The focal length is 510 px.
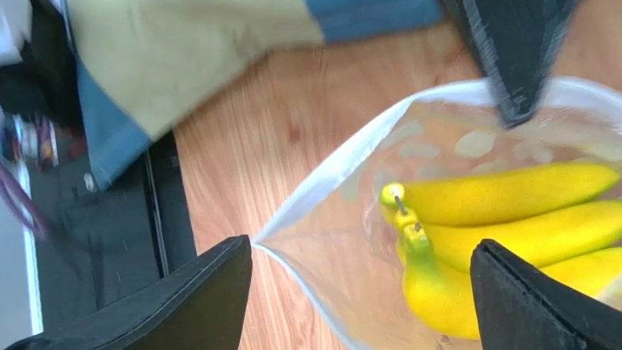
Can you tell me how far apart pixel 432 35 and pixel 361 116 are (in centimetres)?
10.4

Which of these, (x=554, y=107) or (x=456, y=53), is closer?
(x=554, y=107)

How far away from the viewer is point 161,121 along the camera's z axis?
475mm

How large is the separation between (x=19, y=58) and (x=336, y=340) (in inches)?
12.93

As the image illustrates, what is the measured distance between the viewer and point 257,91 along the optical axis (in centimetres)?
50.5

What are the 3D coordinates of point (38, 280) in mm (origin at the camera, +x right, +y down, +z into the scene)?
(-257, 101, 502)

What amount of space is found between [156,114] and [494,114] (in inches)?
13.27

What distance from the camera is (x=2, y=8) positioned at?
1.239ft

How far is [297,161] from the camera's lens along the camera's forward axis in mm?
475

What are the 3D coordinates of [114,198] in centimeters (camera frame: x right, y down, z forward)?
(-18.7, 2.3, 50.5)

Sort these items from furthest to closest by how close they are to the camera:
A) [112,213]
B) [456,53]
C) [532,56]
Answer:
[112,213] → [456,53] → [532,56]

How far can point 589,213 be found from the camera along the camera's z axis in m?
0.269

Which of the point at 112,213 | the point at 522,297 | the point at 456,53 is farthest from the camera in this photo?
the point at 112,213

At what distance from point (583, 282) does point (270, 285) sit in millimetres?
266

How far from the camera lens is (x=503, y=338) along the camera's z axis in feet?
0.358

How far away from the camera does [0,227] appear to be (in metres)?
0.531

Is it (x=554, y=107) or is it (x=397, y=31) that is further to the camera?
(x=397, y=31)

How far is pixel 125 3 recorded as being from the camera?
421 mm

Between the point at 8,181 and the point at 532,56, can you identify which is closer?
the point at 532,56

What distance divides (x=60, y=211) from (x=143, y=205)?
8.7 centimetres

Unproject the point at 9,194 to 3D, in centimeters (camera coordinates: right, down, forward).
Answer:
(-30.2, 2.0, 53.7)

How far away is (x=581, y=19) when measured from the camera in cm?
44.3

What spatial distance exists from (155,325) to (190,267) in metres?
0.035
